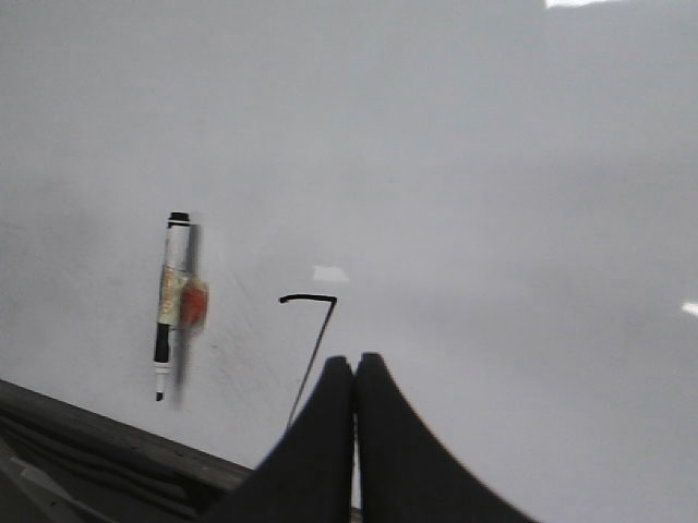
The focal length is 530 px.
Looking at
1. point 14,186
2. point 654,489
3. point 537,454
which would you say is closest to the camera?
point 654,489

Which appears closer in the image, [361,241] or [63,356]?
[361,241]

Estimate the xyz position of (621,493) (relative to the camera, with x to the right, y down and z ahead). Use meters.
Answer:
(0.132, 0.120, 0.265)

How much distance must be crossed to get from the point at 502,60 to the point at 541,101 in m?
0.033

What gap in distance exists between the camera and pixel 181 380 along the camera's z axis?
413 millimetres

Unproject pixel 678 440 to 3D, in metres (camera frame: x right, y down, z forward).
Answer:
(0.154, 0.090, 0.254)

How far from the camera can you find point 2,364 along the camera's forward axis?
1.738ft

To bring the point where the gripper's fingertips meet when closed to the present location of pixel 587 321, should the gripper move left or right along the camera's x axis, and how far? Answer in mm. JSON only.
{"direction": "right", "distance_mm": 119}

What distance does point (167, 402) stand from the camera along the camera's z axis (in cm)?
42.0

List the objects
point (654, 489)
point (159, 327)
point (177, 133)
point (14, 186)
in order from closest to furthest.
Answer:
point (654, 489) < point (159, 327) < point (177, 133) < point (14, 186)

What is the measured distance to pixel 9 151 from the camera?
530mm

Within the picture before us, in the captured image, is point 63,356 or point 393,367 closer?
point 393,367

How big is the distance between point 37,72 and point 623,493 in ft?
1.884

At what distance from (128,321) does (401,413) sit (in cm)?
40.7

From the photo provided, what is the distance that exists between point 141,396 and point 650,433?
0.361 m

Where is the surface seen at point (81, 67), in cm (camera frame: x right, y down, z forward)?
(-24.1, -16.3, 47.9)

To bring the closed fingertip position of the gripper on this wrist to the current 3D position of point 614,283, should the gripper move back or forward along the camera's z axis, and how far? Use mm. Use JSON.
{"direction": "forward", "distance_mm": 152}

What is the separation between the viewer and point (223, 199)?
397 millimetres

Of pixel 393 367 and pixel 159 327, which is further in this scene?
pixel 159 327

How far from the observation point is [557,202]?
283 millimetres

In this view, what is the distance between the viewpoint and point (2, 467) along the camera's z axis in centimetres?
104.4

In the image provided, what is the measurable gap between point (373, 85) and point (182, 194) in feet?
0.579

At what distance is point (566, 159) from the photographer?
0.282 m

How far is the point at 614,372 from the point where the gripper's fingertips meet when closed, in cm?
20.1

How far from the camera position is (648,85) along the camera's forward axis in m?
0.264

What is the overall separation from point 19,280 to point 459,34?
18.19 inches

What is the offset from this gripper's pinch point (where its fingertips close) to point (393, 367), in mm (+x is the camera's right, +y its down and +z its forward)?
(24, 40, 210)
